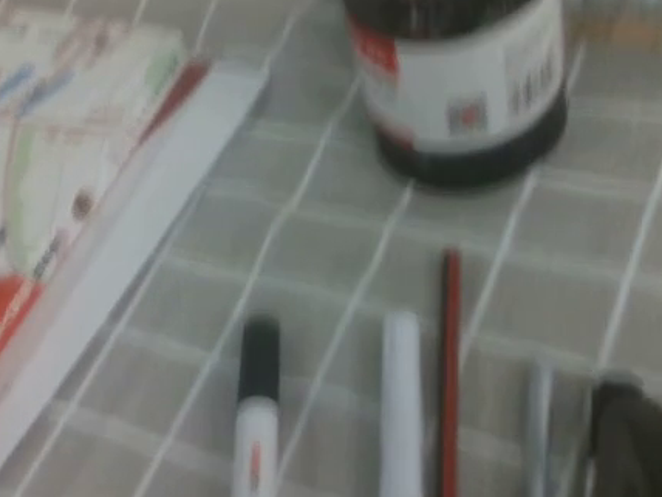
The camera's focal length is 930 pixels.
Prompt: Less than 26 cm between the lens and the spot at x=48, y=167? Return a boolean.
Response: False

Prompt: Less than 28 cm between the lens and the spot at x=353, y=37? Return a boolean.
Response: False

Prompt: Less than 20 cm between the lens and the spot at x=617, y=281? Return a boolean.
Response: False

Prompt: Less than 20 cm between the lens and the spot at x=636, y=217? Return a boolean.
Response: False

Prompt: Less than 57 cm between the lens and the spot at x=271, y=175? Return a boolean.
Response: True

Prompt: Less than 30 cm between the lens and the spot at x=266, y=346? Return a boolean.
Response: False

